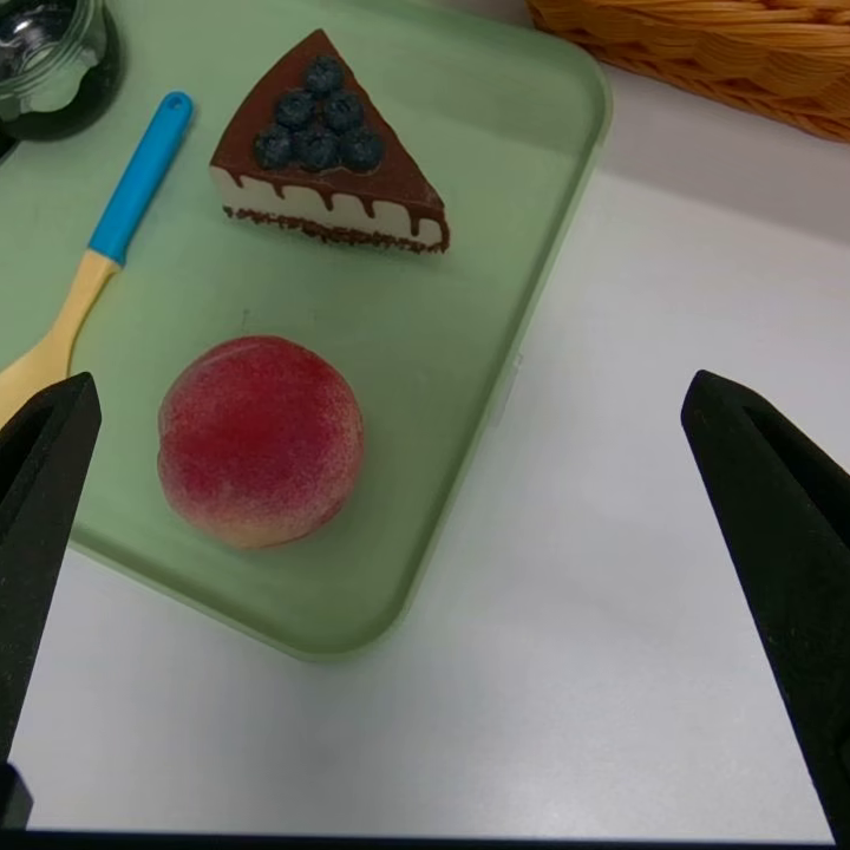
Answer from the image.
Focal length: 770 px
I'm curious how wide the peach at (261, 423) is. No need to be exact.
7 centimetres.
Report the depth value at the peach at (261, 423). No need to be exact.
24 centimetres.
